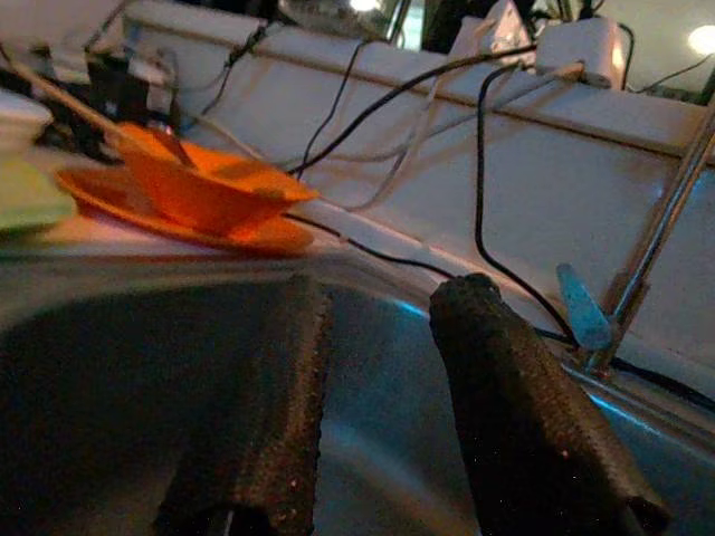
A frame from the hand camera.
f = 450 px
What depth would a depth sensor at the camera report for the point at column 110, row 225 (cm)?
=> ~35.2 centimetres
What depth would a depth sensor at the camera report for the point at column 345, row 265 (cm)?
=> ~47.1 centimetres
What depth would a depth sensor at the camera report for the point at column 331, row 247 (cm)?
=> ~51.8 centimetres
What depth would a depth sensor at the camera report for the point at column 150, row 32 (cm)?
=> ~80.1 centimetres
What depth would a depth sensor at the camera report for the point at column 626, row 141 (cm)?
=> ~40.2 centimetres
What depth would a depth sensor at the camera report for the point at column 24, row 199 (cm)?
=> ~28.3 centimetres
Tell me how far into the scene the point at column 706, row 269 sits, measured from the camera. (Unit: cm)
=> ~39.0 centimetres
